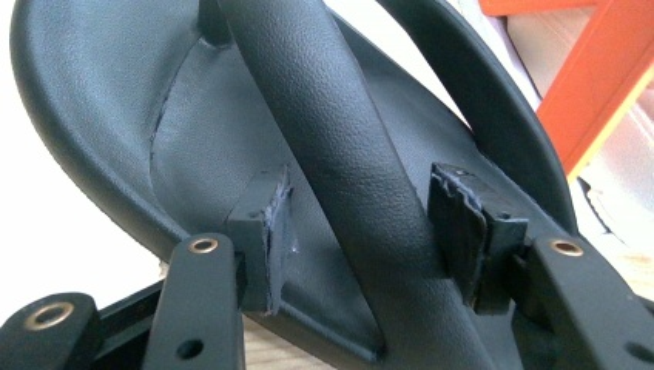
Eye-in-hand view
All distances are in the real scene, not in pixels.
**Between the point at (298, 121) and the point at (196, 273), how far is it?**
About 39 mm apart.

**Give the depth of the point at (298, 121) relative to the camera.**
78 mm from the camera.

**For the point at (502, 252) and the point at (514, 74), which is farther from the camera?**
The point at (514, 74) is more distant.

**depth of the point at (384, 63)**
Roughly 161 mm from the viewpoint.

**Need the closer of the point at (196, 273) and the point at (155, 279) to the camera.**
It looks like the point at (196, 273) is nearer.

